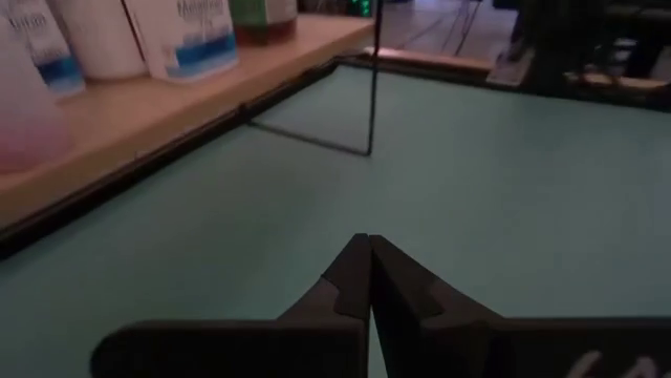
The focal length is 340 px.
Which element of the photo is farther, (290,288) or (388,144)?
(388,144)

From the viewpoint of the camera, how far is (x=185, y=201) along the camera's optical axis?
352 mm

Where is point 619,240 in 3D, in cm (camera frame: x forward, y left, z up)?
(28.6, -23.9, -4.2)

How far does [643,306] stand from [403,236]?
0.575 feet

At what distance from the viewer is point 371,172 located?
0.378m

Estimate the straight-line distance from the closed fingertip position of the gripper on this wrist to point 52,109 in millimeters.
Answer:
133

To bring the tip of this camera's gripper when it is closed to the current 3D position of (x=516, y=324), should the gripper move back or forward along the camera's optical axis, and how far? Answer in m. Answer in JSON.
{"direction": "back", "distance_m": 0.075}

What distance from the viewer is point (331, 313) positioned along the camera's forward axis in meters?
0.060

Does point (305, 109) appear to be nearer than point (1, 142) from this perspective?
No

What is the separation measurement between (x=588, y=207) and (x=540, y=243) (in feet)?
0.261

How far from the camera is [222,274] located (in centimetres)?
27.6

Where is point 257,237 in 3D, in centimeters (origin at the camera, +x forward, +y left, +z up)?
(30.6, 7.3, -4.1)

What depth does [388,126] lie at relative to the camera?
46.3 centimetres

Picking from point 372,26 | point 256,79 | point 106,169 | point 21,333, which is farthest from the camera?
point 372,26

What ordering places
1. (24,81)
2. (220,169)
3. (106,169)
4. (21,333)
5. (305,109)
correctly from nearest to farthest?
(24,81), (106,169), (21,333), (220,169), (305,109)

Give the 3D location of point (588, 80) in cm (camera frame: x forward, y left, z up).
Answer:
(51.4, -38.4, 17.1)

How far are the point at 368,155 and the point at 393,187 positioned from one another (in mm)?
66

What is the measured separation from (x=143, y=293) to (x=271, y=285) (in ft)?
0.329

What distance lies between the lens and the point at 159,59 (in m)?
0.188

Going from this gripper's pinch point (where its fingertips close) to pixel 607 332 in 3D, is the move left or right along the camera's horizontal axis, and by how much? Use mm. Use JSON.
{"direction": "right", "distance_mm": 18}

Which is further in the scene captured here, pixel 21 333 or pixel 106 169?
pixel 21 333

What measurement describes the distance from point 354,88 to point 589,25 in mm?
346

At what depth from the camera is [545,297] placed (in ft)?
0.813

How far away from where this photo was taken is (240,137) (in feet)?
1.502

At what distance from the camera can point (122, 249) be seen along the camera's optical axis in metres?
0.302

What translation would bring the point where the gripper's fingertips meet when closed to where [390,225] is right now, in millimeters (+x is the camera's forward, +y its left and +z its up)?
(203, -38, -11)

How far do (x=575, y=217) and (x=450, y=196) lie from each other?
0.367ft
